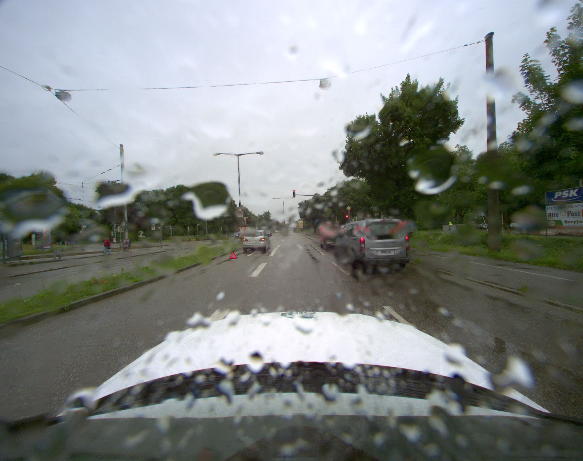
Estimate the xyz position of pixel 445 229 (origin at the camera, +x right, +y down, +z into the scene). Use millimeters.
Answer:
(17080, 57, 24853)

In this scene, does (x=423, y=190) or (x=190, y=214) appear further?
(x=190, y=214)

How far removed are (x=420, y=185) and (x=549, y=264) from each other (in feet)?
34.3

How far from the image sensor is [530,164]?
8075 millimetres

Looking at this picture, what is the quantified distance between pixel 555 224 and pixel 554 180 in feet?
31.2

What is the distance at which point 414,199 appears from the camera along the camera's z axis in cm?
1579

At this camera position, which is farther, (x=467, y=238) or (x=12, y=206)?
(x=12, y=206)

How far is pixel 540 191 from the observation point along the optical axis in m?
32.9

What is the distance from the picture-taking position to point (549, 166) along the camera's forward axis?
7.37 meters

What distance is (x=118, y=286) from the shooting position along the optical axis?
5864 mm

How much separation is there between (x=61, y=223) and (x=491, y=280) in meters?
71.9

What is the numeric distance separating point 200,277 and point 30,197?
66290mm

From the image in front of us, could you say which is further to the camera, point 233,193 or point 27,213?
point 27,213

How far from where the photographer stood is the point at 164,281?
690cm

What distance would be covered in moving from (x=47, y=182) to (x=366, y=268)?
74.2m

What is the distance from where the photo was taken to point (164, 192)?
66.5m

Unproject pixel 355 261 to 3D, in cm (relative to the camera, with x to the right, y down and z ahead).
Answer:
(201, 108, 737)

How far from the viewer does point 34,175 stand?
166ft

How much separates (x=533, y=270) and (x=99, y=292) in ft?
39.5

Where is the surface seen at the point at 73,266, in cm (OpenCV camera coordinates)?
(-1355, 227, 1334)

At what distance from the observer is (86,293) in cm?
505

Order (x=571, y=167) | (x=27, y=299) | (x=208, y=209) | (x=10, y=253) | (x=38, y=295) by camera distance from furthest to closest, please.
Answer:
(x=208, y=209), (x=10, y=253), (x=571, y=167), (x=38, y=295), (x=27, y=299)

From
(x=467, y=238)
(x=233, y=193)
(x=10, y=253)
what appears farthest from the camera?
(x=233, y=193)
